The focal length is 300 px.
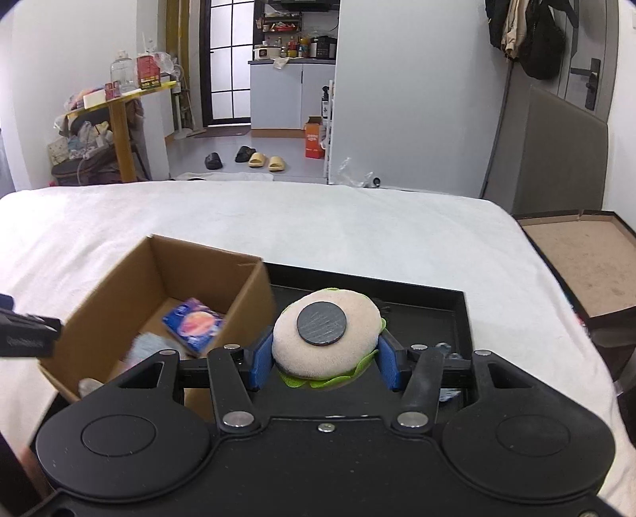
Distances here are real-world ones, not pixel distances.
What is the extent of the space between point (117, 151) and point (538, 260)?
139.9 cm

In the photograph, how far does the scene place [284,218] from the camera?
1.712 feet

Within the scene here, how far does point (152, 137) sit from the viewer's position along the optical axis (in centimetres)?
142.1

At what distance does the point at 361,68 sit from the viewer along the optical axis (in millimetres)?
1194

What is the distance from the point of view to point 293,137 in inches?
95.40

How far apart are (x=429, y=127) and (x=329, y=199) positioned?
105.9 centimetres

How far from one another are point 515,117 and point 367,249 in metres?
1.271

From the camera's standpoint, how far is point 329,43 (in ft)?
6.865

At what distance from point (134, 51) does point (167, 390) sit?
5.850 ft

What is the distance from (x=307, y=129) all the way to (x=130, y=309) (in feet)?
6.304

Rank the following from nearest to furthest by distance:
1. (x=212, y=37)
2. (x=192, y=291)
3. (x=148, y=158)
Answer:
(x=192, y=291)
(x=148, y=158)
(x=212, y=37)

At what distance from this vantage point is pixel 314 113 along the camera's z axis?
7.557ft

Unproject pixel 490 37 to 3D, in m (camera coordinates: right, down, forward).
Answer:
(0.741, -1.015, 0.890)

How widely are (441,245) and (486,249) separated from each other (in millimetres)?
83

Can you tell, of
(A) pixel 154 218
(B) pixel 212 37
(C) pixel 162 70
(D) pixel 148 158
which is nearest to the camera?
(A) pixel 154 218

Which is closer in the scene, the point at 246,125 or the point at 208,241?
the point at 208,241

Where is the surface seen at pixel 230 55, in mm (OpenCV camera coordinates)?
(-959, -2083, 2343)

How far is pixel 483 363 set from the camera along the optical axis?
0.078m

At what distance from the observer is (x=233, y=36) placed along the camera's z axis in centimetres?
221.7

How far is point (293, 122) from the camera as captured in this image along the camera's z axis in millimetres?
2384

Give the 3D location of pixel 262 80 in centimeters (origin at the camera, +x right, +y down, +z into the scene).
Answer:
(-54.0, -154.8, 214.5)

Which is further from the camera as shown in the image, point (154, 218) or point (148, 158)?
point (148, 158)

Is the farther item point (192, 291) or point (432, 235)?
point (432, 235)
